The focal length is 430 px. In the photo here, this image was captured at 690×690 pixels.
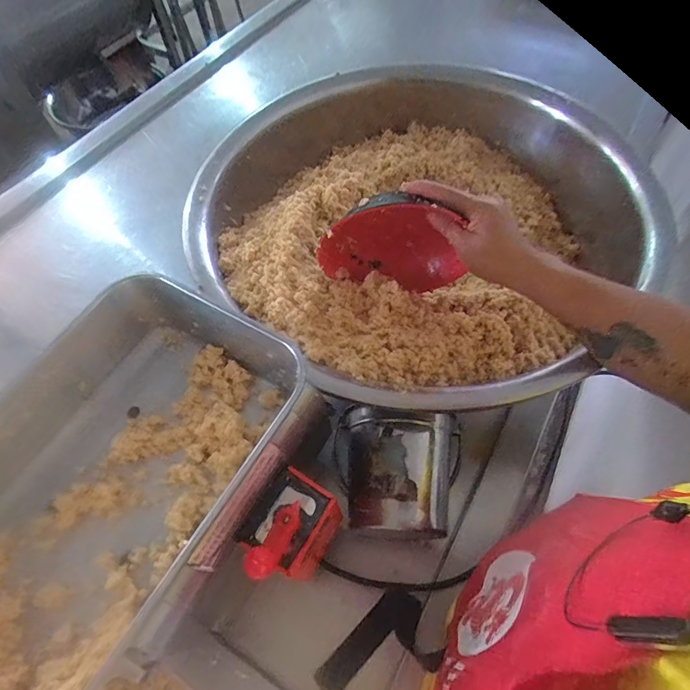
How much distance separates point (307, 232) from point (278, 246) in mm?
41

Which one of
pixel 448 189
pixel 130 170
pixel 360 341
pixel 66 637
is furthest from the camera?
pixel 130 170

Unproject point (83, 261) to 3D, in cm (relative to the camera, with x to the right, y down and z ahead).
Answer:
(-47.8, -15.1, 78.7)

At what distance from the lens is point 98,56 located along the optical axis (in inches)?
84.15

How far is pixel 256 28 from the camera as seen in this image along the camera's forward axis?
124.4 centimetres

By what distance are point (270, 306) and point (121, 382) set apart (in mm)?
174

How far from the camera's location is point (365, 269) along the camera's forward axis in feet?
1.792

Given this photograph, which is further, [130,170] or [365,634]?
[130,170]

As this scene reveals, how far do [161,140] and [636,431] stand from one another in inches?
46.03

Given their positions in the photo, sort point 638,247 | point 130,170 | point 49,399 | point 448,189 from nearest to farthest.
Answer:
point 49,399
point 448,189
point 638,247
point 130,170

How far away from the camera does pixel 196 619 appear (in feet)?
1.547

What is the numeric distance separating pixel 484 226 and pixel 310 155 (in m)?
0.545

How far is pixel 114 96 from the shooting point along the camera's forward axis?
7.594 feet

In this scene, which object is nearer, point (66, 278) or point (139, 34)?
point (66, 278)

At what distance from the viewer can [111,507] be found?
340 millimetres

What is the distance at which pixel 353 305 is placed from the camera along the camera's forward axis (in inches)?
19.89

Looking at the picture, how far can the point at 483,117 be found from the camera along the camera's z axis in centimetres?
76.5

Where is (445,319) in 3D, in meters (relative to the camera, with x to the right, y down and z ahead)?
(0.112, -0.029, 0.481)

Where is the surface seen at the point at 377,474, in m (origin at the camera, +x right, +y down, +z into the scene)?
(0.034, 0.136, 0.454)

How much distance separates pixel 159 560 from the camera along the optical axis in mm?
316

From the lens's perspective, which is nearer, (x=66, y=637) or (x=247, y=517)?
(x=66, y=637)

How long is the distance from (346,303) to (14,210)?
0.837 metres

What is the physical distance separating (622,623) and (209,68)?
1.314 metres
